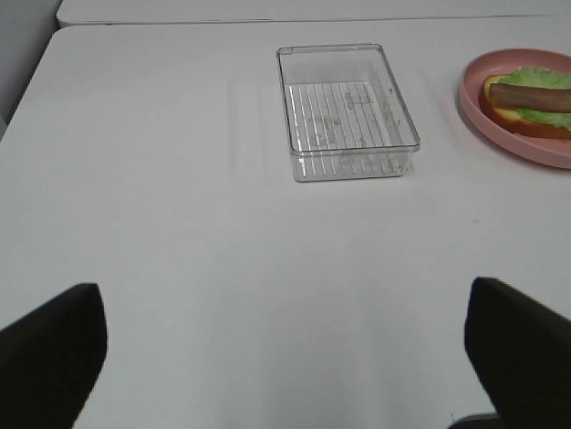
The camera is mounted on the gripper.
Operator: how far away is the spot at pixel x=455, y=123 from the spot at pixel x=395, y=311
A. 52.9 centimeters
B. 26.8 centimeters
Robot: B
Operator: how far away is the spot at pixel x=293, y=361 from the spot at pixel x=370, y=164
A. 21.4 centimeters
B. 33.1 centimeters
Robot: A
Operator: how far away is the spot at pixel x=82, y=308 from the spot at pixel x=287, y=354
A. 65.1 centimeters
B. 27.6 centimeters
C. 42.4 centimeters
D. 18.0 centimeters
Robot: B
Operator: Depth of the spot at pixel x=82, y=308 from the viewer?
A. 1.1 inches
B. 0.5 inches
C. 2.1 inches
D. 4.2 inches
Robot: D
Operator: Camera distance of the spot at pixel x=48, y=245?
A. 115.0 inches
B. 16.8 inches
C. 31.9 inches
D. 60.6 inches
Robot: B
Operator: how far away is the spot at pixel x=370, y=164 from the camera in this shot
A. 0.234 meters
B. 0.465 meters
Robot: B
